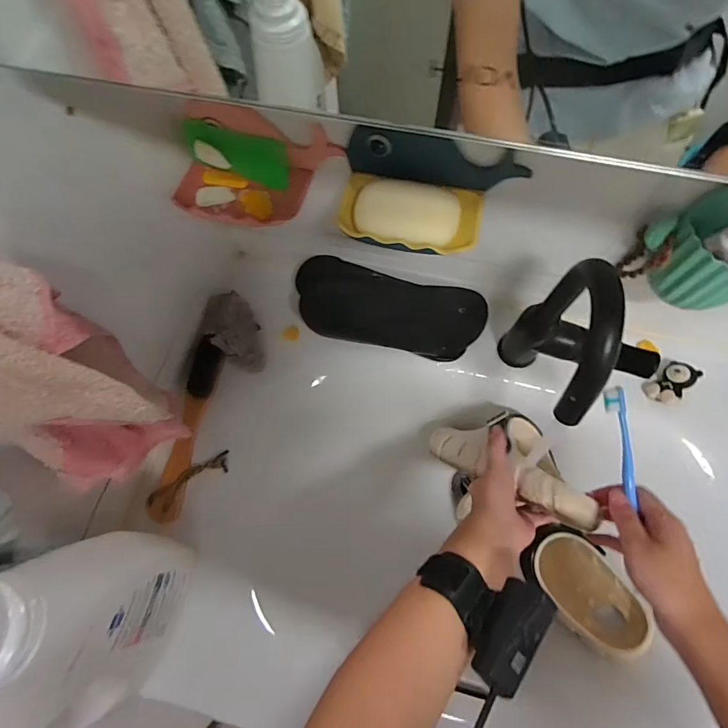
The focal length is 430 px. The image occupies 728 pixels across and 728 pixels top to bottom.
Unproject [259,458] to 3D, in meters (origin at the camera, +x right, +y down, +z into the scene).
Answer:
(-0.146, 0.131, 0.595)

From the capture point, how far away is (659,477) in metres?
0.550

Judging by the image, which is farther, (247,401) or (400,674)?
(247,401)

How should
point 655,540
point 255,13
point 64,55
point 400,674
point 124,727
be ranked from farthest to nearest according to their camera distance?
point 124,727 → point 255,13 → point 655,540 → point 64,55 → point 400,674

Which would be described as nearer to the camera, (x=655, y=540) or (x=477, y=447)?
(x=655, y=540)

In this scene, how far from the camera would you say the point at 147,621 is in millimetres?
373

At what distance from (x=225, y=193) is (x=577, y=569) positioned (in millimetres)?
615

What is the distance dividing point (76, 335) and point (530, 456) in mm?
407

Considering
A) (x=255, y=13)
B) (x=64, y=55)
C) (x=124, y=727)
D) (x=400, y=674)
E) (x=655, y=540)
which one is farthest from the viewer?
(x=124, y=727)

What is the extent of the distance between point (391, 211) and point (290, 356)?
281 millimetres

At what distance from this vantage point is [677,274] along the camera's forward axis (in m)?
0.382

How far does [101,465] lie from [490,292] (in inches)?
18.02

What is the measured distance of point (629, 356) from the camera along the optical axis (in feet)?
1.420

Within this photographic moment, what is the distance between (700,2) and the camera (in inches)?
18.57

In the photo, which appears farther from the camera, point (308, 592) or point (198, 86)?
point (308, 592)

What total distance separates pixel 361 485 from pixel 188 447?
0.262 metres

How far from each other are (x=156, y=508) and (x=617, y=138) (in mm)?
752

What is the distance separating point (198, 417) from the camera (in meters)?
0.532

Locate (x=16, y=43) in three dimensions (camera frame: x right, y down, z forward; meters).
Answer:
(-0.200, -0.185, 0.247)

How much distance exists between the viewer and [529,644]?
288 mm

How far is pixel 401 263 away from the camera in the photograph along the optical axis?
53.9 cm

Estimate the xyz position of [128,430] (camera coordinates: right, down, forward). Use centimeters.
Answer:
(-20.8, 5.9, 37.8)

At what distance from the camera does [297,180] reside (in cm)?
42.1
